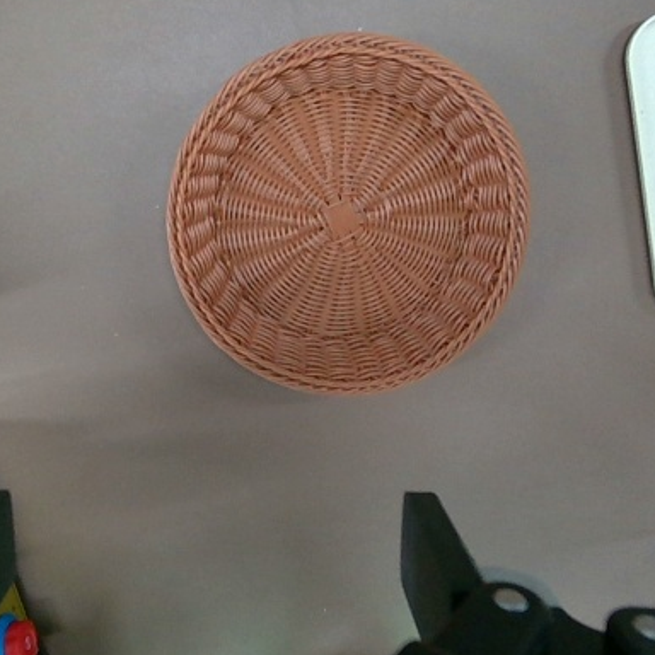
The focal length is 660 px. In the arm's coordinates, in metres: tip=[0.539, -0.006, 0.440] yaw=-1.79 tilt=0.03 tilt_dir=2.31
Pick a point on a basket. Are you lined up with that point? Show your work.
Basket: at (347, 214)
Spot straight below the gripper: (254, 256)
Error right in the image ≈ 0.080 m
Error up in the image ≈ 0.036 m
Image right, in the arm's axes = (cos(yaw), sin(yaw)) = (cos(-1.79), sin(-1.79)) = (-0.217, -0.976)
Image up, in the arm's axes = (-sin(yaw), cos(yaw)) = (0.976, -0.217)
Move = error right × image right + error up × image up = 0.080 × (-0.217, -0.976) + 0.036 × (0.976, -0.217) = (0.018, -0.086) m
Goal = tip + move = (0.539, -0.006) + (0.018, -0.086) = (0.557, -0.092) m
Distance to move = √(0.018² + (-0.086)²) = 0.088 m
Lined up (within 0.02 m)? 0.088 ≥ 0.02, so no
